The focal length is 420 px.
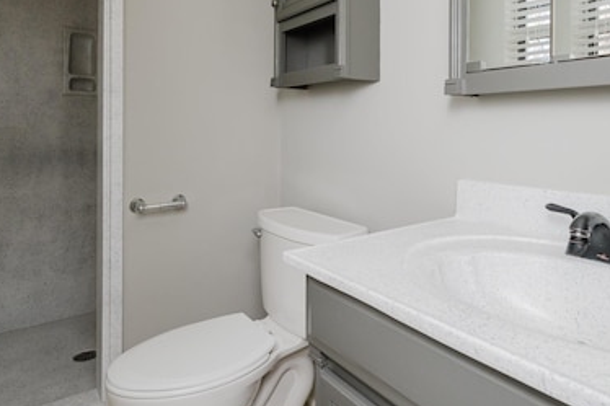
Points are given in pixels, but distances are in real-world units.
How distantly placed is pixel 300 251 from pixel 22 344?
6.86 ft

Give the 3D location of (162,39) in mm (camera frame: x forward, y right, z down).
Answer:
(1615, -549, -643)

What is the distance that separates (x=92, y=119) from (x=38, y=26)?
551 mm

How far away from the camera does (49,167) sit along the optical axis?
8.04 feet

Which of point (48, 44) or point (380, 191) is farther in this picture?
point (48, 44)

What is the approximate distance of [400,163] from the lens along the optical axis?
134cm

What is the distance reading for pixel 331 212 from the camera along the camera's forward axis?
1659mm

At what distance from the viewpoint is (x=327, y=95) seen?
1633 millimetres

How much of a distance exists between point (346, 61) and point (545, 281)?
0.86 meters

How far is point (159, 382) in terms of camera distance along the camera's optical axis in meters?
1.20

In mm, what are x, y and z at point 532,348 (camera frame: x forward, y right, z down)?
(469, 255, 158)

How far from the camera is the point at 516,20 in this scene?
36.8 inches

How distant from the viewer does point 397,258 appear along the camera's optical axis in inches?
31.0

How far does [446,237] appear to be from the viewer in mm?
915

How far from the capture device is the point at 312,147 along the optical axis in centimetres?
175

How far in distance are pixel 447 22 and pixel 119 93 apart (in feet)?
3.86

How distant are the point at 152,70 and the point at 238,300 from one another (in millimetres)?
1038

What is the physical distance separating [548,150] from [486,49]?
0.99ft

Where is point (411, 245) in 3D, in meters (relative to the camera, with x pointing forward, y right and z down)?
(0.86, 0.22, 0.08)

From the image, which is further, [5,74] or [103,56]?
[5,74]

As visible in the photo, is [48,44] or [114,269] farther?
[48,44]

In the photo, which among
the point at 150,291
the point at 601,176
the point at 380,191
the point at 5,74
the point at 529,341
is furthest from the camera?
the point at 5,74

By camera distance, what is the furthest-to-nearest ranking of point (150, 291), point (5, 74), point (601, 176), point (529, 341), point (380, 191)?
1. point (5, 74)
2. point (150, 291)
3. point (380, 191)
4. point (601, 176)
5. point (529, 341)
